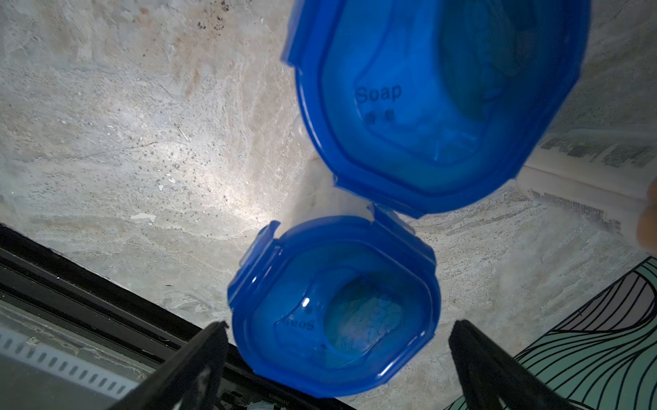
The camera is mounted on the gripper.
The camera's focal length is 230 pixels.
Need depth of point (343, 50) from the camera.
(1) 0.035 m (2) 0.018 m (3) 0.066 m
(3)

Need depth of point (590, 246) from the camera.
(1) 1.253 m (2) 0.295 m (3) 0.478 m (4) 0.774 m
(2)

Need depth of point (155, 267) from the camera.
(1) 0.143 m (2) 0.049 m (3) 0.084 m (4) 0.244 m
(4)

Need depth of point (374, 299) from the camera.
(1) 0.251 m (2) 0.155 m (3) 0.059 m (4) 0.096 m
(4)

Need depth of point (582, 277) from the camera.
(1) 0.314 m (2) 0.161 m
(1)

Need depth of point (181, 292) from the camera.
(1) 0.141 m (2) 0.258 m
(2)

